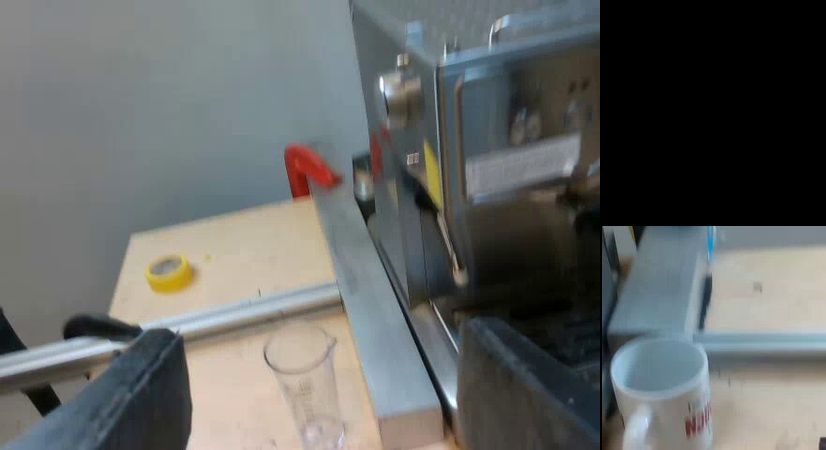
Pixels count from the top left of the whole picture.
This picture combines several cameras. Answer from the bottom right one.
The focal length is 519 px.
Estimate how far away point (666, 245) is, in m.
0.64
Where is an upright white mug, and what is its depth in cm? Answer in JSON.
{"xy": [663, 404], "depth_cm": 39.7}
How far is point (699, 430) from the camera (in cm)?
43.2
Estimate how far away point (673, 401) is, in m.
0.40
